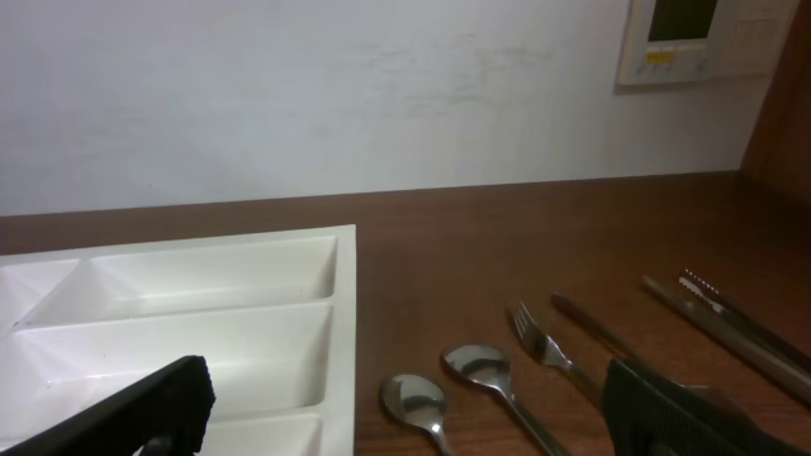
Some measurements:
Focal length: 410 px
Q: Would you be wrong to say the tray @ (99, 303) is in neither the centre nor the right of the picture?
Options: no | yes
A: no
Q: If you covered the half of the photo that doesn't show the metal handle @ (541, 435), which half would stay visible, left or right?
Options: right | left
A: right
Q: If I crop the image to keep only what lies left of the gripper, will the metal handle still be in the crop?
Options: yes | no
A: no
